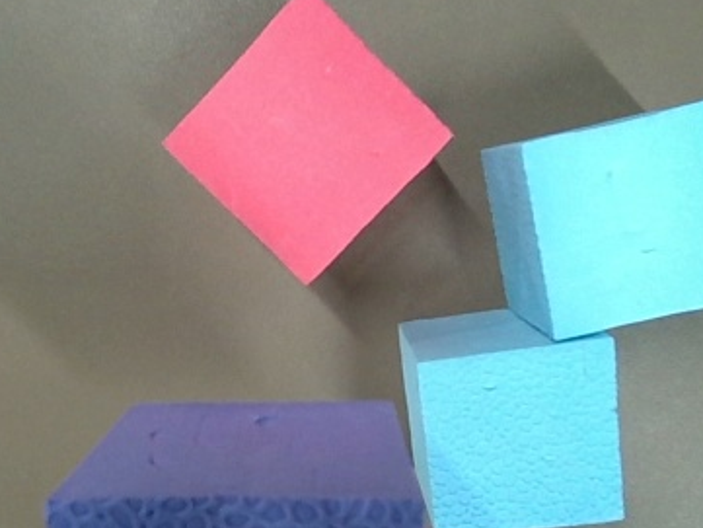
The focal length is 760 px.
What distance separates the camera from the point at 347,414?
0.171 metres

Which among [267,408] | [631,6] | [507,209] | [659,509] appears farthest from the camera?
[659,509]

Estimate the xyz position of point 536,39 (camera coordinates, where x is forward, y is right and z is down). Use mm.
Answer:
(280, 65, -79)

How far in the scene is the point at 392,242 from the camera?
0.938 ft

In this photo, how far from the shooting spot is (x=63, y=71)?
0.276 metres

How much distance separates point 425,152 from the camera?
22.4cm

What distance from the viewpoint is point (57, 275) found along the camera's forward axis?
11.16 inches

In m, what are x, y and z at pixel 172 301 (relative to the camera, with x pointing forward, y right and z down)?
(0.286, -0.069, 0.014)

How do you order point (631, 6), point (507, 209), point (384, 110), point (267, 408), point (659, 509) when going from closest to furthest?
point (267, 408), point (384, 110), point (507, 209), point (631, 6), point (659, 509)

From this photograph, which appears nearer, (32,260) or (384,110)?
(384,110)

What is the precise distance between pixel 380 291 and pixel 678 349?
0.116 metres

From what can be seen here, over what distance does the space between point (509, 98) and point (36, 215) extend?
0.181m

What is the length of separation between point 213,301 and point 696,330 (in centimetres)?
18.4

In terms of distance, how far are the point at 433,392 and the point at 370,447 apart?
8.6cm

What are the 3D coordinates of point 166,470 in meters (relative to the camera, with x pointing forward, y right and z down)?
(0.128, -0.032, 0.036)

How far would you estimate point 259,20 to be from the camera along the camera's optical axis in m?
0.277

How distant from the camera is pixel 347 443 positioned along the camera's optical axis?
149mm

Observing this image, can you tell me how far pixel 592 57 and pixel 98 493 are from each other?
9.23 inches

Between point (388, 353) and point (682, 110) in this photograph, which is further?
point (388, 353)

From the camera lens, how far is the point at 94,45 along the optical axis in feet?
0.905

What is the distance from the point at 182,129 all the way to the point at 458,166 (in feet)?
0.356

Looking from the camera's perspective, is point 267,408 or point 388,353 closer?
point 267,408

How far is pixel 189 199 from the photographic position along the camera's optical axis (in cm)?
28.2
